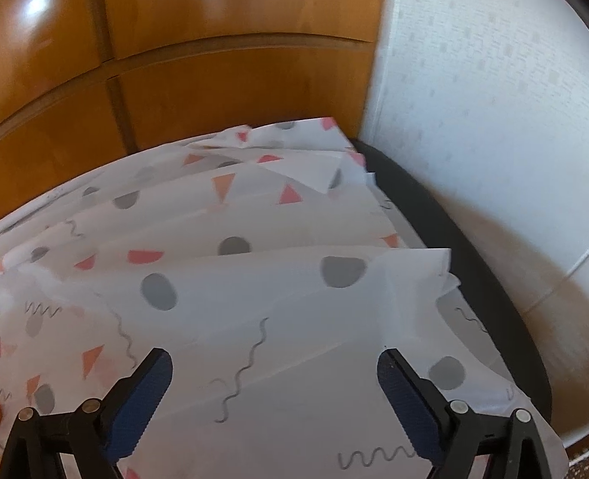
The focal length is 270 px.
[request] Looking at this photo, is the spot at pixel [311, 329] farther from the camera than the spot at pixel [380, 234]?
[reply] No.
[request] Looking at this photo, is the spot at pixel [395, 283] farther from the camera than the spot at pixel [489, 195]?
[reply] No.
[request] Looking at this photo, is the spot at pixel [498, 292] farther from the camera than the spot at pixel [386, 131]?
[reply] No.
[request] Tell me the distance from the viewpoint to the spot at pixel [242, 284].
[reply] About 0.180 meters from the camera.
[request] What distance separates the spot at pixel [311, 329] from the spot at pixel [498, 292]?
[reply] Approximately 0.247 meters.
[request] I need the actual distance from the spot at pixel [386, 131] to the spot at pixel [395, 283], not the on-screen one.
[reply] That's roughly 0.346 meters.
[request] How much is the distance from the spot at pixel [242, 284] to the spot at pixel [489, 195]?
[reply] That's roughly 0.321 meters.
